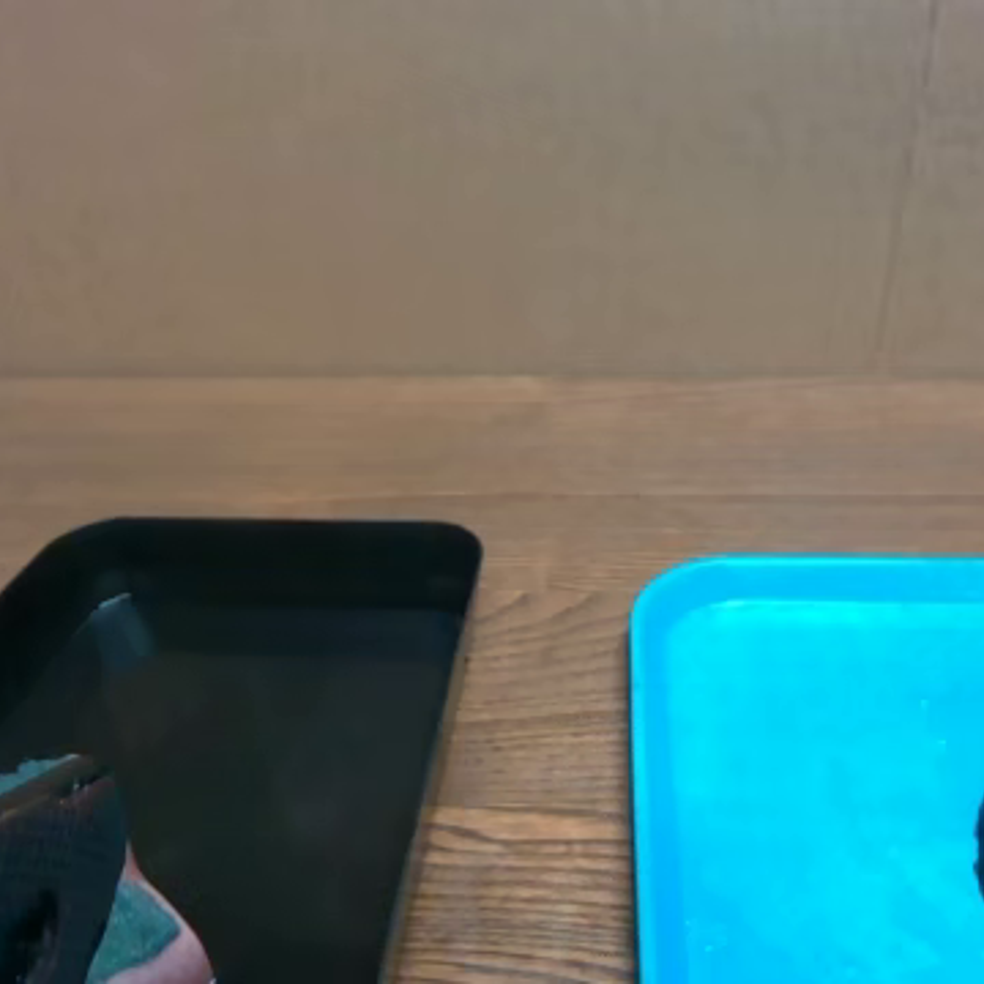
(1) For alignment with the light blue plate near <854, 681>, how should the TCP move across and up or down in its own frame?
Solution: Move 11.6 cm right and 14.6 cm down.
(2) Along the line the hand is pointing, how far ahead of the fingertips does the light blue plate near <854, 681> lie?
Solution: Roughly 20.9 cm ahead of the tips.
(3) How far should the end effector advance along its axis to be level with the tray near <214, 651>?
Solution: 23.3 cm along the approach axis.
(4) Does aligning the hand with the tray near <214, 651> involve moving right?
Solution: No.
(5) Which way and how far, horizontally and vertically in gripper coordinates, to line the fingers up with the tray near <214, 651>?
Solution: Go 14.3 cm left and 14.9 cm down.
